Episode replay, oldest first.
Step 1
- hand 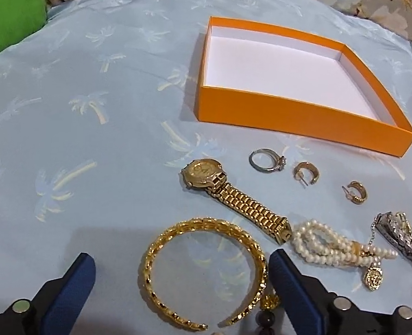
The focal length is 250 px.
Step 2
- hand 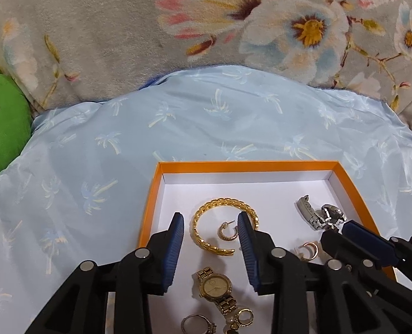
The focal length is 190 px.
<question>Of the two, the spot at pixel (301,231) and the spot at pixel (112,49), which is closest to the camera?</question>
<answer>the spot at pixel (301,231)</answer>
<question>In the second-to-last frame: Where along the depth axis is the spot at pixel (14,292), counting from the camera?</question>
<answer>9 cm</answer>
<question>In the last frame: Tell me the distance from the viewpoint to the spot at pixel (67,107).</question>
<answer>31 cm</answer>
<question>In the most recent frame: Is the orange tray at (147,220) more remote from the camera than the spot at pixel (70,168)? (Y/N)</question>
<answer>N</answer>
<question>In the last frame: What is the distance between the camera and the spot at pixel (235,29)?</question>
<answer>25 cm</answer>
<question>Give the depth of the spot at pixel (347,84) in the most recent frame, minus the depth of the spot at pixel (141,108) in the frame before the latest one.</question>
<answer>12 cm</answer>
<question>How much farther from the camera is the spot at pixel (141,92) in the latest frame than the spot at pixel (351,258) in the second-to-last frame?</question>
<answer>20 cm</answer>
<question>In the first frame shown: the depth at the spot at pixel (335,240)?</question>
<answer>12 cm</answer>
